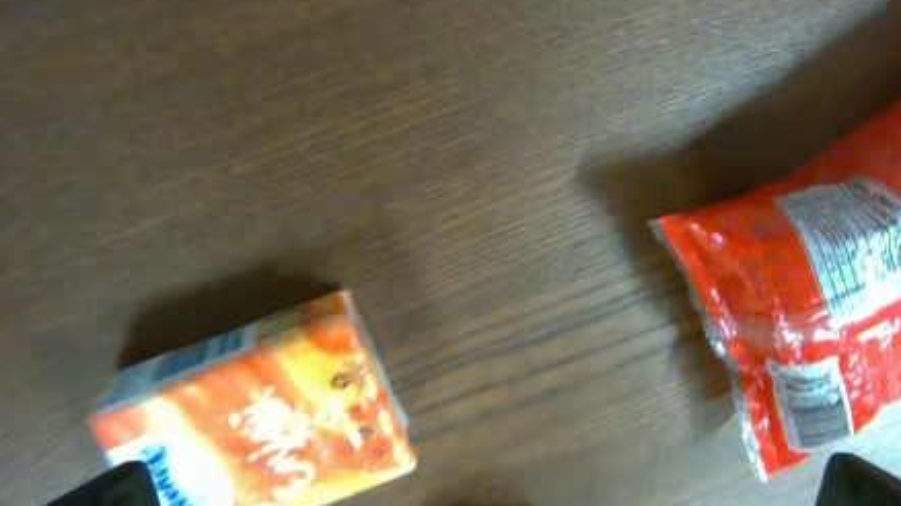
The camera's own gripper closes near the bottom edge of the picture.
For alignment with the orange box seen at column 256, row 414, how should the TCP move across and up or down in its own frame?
0.064 metres to the left, 0.046 metres down
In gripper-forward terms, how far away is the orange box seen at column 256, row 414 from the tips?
0.073 metres
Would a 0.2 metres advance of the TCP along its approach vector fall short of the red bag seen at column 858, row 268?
nope
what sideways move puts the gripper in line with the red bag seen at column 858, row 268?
0.103 metres to the right
